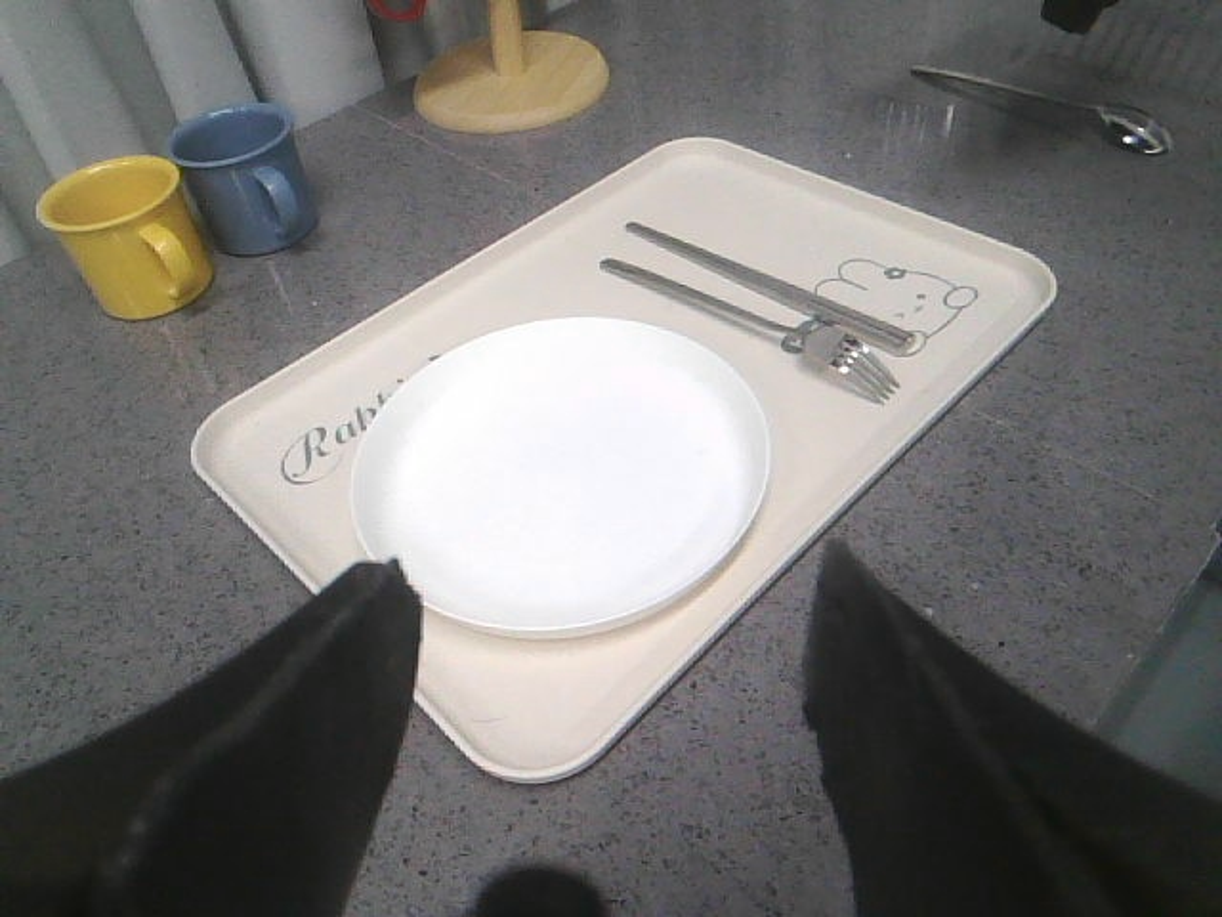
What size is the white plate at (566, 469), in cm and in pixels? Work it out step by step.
True size ≈ 18.3 cm
Opposite edges: (354, 477), (766, 477)
Apparent size = 766 - 354 = 412 px
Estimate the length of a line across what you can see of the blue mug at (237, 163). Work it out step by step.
True size ≈ 9.1 cm
Opposite edges: (223, 109), (261, 253)
Apparent size = √((261 - 223)² + (253 - 109)²) = 149 px
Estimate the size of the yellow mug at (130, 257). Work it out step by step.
True size ≈ 9.2 cm
Opposite edges: (97, 162), (151, 315)
Apparent size = √((151 - 97)² + (315 - 162)²) = 162 px
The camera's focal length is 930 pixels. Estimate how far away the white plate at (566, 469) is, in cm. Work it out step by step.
Distance = focal length · true size / apparent size = 930 · 18.3 / 412 = 41.3 cm
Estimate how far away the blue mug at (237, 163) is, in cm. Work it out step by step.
Distance = focal length · true size / apparent size = 930 · 9.1 / 149 = 56.8 cm
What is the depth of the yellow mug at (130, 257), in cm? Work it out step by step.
Distance = focal length · true size / apparent size = 930 · 9.2 / 162 = 52.8 cm
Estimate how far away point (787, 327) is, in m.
0.49
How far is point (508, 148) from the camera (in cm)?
65.7
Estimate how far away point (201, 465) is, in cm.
44.2
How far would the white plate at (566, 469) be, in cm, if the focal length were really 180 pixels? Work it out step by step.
Distance = focal length · true size / apparent size = 180 · 18.3 / 412 = 8.0 cm
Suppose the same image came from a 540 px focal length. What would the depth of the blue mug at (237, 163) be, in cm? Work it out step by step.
Distance = focal length · true size / apparent size = 540 · 9.1 / 149 = 33.0 cm
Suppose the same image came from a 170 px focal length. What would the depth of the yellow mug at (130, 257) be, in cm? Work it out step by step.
Distance = focal length · true size / apparent size = 170 · 9.2 / 162 = 9.7 cm
